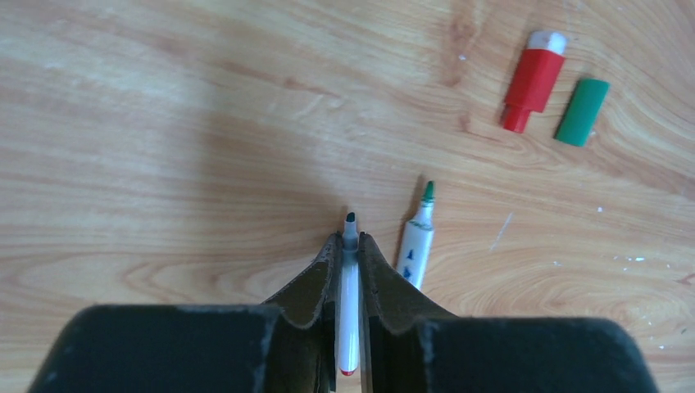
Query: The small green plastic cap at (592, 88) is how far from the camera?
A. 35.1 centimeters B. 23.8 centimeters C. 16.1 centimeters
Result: C.
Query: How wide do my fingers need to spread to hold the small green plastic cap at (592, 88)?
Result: 1.3 centimeters.
